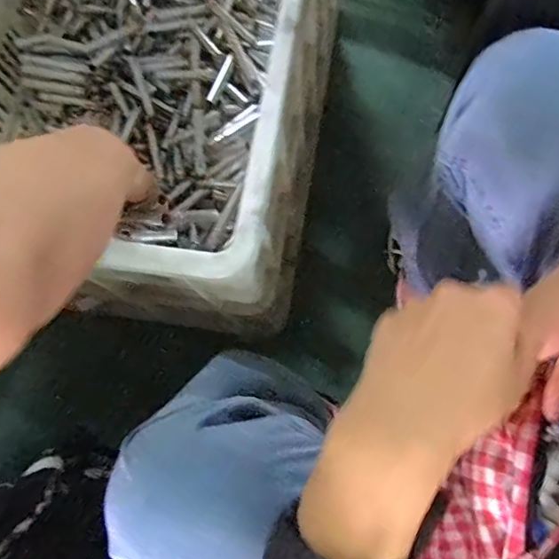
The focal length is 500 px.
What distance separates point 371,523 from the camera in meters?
0.18

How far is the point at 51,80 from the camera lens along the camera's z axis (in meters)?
0.75

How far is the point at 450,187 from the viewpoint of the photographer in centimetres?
45.7

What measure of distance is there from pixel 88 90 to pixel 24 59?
0.338 ft

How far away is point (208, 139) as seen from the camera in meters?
0.71

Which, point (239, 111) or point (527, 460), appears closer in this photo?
point (527, 460)

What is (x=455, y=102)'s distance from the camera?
17.16 inches

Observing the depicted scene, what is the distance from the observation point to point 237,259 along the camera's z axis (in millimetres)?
424

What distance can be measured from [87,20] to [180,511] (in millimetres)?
741

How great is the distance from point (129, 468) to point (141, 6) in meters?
0.69

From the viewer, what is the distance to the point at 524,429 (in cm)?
35.3

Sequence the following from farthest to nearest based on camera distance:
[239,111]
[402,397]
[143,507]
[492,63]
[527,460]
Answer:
1. [239,111]
2. [492,63]
3. [527,460]
4. [143,507]
5. [402,397]

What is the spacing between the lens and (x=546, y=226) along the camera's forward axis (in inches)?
16.09

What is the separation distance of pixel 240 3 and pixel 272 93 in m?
0.41

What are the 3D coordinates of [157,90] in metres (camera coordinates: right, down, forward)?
(-0.180, -0.281, 0.774)

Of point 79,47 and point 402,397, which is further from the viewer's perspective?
point 79,47

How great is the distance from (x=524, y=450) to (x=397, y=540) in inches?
8.28

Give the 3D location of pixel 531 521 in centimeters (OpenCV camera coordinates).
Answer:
(17.8, 17.1, 33.5)

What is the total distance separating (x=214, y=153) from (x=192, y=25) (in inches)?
7.86

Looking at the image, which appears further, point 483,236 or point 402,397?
point 483,236

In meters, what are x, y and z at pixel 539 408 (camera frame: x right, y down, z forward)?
(0.195, 0.097, 0.356)

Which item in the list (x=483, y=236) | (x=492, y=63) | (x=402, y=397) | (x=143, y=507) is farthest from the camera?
(x=483, y=236)

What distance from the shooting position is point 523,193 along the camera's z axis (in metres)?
0.41
